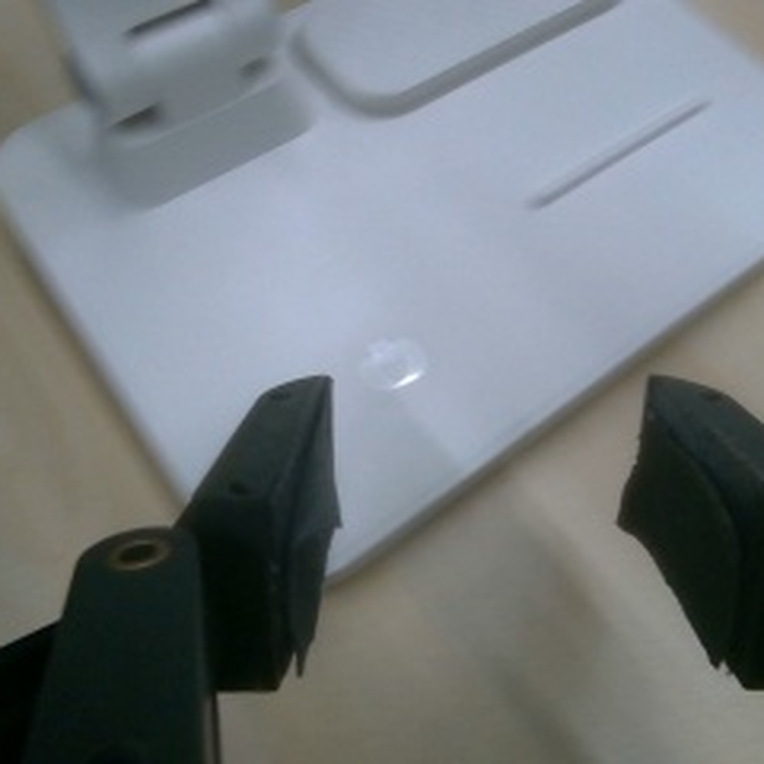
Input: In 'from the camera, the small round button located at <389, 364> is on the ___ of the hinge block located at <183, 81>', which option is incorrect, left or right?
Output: Left
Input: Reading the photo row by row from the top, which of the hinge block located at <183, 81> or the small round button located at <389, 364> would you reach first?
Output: The hinge block
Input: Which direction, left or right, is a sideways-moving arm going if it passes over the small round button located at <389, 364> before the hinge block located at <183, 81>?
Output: Left
